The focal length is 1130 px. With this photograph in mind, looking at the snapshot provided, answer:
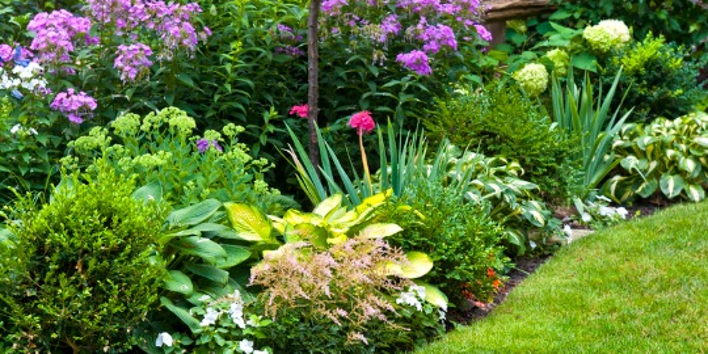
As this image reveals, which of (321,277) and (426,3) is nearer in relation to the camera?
(321,277)

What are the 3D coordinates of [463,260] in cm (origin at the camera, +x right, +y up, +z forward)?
(48, -36, 498)

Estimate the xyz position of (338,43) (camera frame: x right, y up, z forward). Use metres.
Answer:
(-0.09, 0.75, 6.37)

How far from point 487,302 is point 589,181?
7.01 ft

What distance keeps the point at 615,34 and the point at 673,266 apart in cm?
307

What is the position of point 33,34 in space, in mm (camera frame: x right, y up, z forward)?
(-1622, 719, 5670)

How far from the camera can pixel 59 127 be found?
18.0 ft

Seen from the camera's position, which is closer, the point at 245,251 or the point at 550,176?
the point at 245,251

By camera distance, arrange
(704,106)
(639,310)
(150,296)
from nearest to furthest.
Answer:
(150,296)
(639,310)
(704,106)

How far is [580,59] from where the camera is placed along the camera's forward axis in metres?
8.19

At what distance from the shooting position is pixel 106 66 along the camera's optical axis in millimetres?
5743

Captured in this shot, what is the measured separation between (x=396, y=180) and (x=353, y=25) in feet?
4.04

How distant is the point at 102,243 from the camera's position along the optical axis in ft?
13.8

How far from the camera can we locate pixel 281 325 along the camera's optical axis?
4.37m

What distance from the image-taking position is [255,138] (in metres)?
6.19

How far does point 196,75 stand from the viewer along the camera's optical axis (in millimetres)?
5950

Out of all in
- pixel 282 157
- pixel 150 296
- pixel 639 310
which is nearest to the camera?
pixel 150 296

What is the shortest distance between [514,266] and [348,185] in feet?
3.02

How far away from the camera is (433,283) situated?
5.03 m

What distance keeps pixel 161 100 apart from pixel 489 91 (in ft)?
7.58

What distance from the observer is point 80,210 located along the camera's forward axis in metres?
4.22

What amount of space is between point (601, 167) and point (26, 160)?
3.78 meters

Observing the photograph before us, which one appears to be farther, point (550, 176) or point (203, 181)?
point (550, 176)
